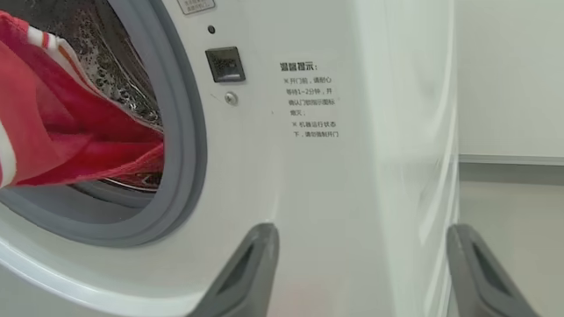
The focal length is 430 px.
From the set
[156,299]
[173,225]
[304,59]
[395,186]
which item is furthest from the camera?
[156,299]

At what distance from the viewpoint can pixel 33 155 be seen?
0.289m

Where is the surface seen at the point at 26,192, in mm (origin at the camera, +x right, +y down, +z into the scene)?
(-264, 38, 479)

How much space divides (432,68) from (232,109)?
245mm

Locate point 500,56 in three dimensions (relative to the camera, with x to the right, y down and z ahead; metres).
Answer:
(0.410, -0.196, 0.807)

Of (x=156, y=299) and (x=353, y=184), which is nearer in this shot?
(x=353, y=184)

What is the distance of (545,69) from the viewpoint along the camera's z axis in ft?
2.559

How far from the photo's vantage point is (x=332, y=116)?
250mm

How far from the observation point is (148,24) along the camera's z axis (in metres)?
0.293

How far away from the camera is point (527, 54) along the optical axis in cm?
78.5

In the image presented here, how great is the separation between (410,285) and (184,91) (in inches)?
8.91

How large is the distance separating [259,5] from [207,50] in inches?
2.28

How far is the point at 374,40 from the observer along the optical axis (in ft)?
0.800

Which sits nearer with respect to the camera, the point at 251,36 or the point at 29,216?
the point at 251,36

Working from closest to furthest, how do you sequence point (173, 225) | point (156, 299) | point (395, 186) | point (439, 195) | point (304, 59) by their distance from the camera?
point (304, 59) < point (395, 186) < point (173, 225) < point (156, 299) < point (439, 195)

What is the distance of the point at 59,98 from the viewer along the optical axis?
12.42 inches

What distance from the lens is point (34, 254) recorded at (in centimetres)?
51.1

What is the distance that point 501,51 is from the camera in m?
0.803

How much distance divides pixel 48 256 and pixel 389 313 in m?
0.391

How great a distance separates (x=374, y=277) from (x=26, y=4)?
411 mm

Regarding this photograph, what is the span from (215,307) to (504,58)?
34.25 inches

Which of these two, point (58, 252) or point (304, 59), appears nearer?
point (304, 59)

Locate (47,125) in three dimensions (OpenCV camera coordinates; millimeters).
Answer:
(-154, -20, 312)
